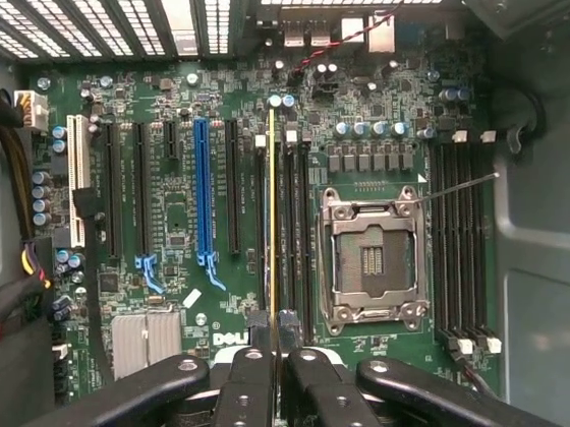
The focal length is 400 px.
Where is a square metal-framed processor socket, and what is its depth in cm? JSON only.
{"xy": [373, 260], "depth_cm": 28.2}
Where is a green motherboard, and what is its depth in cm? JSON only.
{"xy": [176, 234], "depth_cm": 27.7}
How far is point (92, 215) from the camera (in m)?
0.26
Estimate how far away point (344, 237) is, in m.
0.28
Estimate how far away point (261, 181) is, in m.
0.28
